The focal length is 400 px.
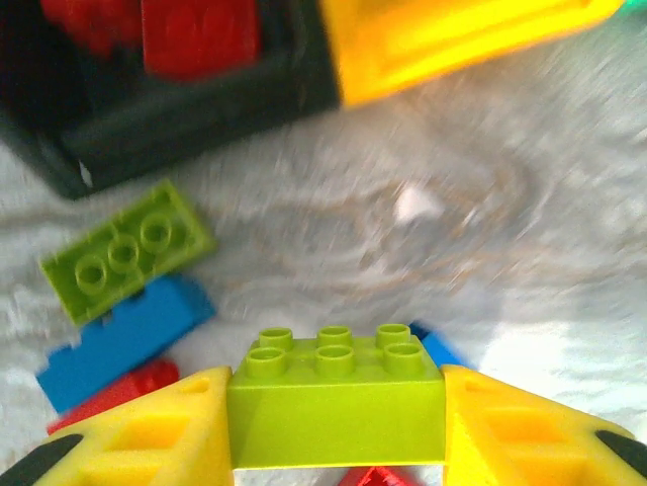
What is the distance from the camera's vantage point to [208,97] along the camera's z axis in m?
0.148

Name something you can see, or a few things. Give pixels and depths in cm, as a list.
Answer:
- lime brick (335, 385): 8.0 cm

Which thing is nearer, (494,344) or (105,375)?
(105,375)

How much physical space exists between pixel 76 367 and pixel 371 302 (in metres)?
0.124

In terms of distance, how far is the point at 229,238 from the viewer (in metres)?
0.186

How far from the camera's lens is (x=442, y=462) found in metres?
0.081

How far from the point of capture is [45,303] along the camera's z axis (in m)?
0.185

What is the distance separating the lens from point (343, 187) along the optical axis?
0.615 feet

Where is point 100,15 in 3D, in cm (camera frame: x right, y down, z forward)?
(-9.8, -9.7, 16.8)

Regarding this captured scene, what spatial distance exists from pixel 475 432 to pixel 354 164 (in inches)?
5.58

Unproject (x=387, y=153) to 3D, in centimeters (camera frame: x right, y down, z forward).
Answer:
(2.8, -4.3, 18.8)

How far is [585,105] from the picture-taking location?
7.43 inches

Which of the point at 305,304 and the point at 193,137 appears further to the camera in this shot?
the point at 305,304

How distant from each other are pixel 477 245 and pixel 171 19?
16.8 centimetres

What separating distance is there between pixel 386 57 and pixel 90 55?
14.4cm

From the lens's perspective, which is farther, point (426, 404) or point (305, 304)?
point (305, 304)

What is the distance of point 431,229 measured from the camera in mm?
186

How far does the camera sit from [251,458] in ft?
0.267
